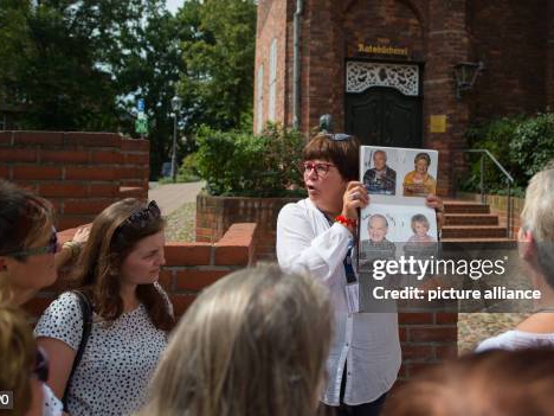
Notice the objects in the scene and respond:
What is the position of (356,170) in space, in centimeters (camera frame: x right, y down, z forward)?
(36, -17, 246)

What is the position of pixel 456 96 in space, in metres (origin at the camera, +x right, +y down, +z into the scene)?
(4.17, -2.59, 12.75)

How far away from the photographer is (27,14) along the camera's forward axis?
32.8 meters

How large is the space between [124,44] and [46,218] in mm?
47154

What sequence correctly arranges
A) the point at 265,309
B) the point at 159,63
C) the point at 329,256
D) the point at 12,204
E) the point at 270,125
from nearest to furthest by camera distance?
the point at 265,309 < the point at 12,204 < the point at 329,256 < the point at 270,125 < the point at 159,63

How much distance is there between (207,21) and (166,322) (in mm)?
38152

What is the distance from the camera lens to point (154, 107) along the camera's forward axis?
52.5 metres

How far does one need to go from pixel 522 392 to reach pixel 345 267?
60.3 inches

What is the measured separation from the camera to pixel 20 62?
94.2ft

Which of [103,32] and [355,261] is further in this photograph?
[103,32]

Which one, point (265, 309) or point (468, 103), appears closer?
point (265, 309)

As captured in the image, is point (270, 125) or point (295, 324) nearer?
point (295, 324)

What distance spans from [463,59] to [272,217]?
22.2 feet

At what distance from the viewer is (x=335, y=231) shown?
218cm

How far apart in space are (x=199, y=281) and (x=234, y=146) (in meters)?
6.95

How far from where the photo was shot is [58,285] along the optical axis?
2618 mm

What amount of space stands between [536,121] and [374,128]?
3.55 meters

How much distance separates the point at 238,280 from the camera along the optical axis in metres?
1.07

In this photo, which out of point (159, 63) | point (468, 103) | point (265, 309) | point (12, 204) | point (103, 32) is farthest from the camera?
point (159, 63)

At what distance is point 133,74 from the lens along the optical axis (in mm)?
48114

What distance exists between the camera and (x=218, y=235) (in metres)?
8.70

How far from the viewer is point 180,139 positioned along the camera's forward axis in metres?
53.1

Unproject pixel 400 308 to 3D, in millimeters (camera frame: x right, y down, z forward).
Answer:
(683, 555, 3035)
